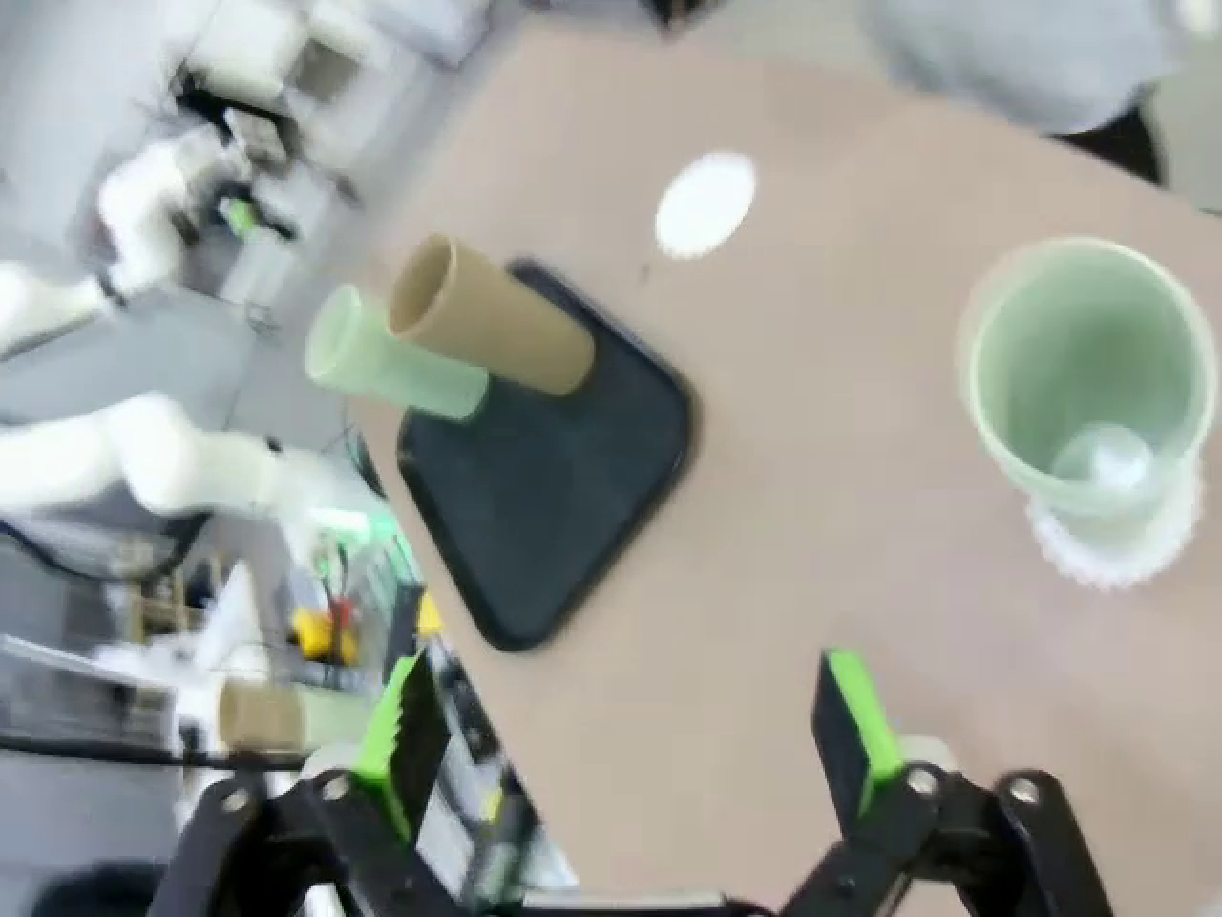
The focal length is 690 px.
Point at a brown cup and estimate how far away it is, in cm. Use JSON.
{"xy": [455, 304], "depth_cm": 45.7}
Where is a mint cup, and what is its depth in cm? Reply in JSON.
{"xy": [354, 358], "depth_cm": 54.8}
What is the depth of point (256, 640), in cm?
107.0
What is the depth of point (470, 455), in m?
0.65
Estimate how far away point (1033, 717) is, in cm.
29.4
